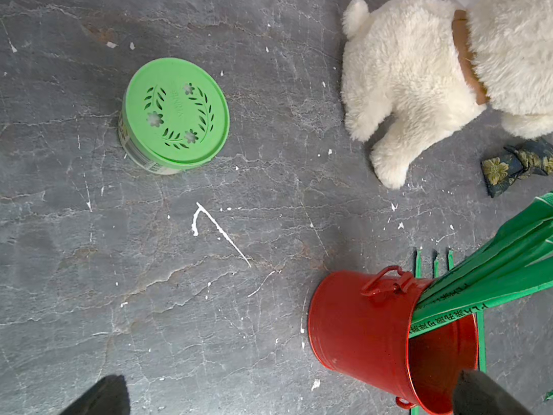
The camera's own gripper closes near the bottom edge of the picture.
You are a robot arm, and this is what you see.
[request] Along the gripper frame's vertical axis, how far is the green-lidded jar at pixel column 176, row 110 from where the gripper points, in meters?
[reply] Up 0.038 m.
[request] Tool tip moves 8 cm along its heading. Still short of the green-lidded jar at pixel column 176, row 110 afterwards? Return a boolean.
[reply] True
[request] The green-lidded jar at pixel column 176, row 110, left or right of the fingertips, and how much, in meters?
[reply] Left 0.075 m.
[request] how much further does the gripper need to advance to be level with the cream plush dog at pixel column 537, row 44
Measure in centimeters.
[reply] 22.5 cm.
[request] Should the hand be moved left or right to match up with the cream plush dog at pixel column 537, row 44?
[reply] Right.
